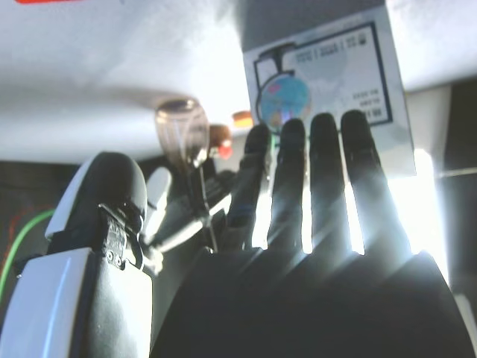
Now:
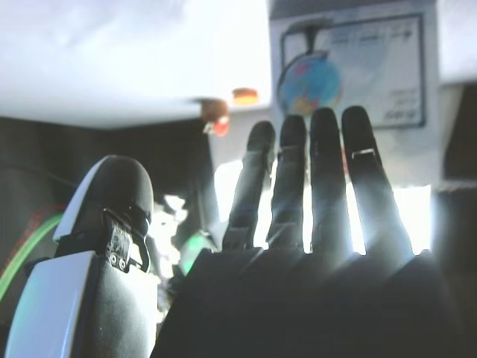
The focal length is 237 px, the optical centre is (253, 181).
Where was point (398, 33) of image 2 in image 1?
[354, 42]
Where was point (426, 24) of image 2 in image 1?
[378, 30]
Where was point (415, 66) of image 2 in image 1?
[374, 68]
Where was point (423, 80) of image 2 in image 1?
[384, 79]
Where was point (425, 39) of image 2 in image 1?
[379, 44]
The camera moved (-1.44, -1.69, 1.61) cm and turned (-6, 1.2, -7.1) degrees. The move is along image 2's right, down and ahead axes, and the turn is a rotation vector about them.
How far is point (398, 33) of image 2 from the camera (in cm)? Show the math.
In image 1: (354, 42)
Lens distortion: too large to triangulate
Depth ~ 20.2 cm
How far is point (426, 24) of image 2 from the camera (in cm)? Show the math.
In image 1: (378, 30)
Lens distortion: too large to triangulate
Depth ~ 19.4 cm
